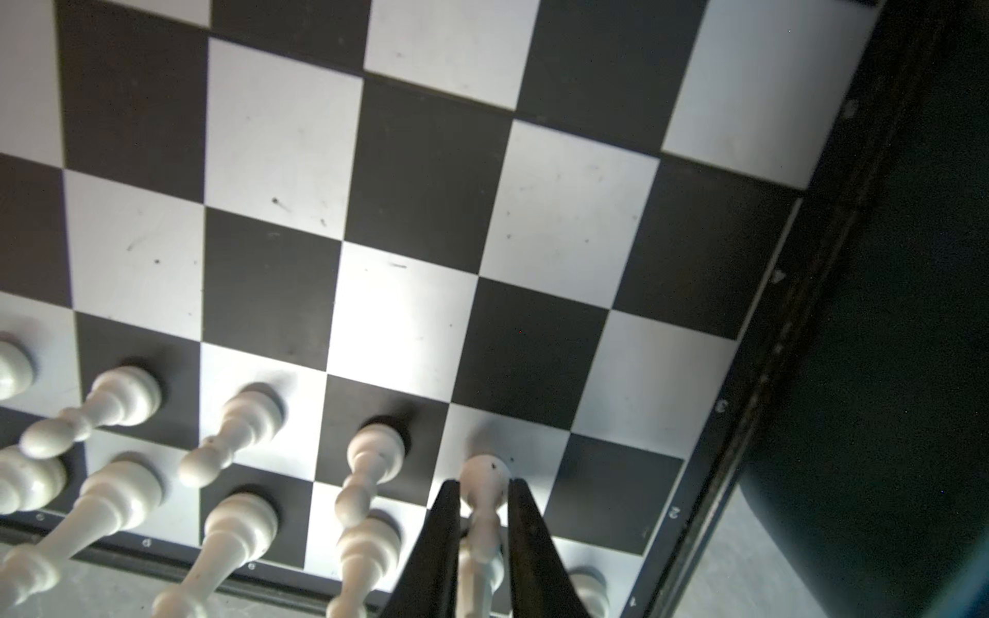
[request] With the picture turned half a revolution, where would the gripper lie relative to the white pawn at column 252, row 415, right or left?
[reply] Left
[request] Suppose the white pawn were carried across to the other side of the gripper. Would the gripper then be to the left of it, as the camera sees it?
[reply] Yes
